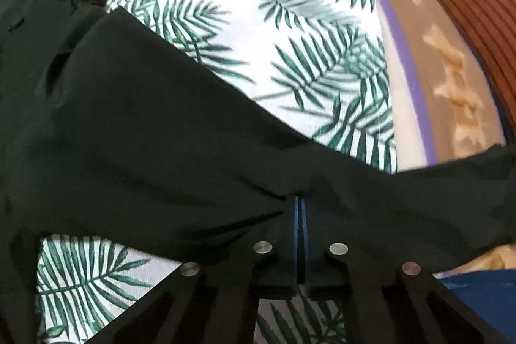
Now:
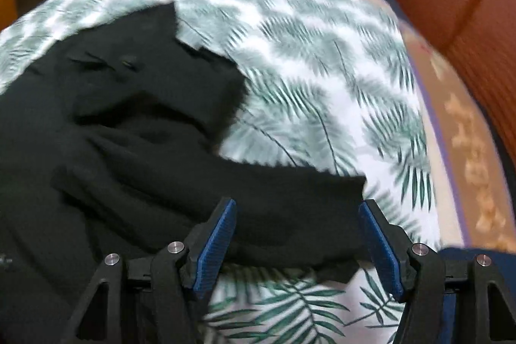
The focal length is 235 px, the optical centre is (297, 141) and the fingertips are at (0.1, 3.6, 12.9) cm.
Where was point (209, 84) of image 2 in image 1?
[54, 33]
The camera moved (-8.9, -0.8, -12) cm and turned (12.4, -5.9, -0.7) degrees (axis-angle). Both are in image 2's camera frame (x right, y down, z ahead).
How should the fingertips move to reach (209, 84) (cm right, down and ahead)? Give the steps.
In image 1: (54, 33)
Lens distortion: too large to triangulate
Depth by eye ≈ 25.9 cm
Right of the camera ≈ -10.5 cm
Down from the camera ≈ -6.8 cm
Offset = (right, down, depth) - fingertips = (-10.5, -6.8, 25.9) - (0.1, 3.6, 12.9) = (-10.6, -10.4, 13.0) cm
Would closing now pinch that exact spot? no
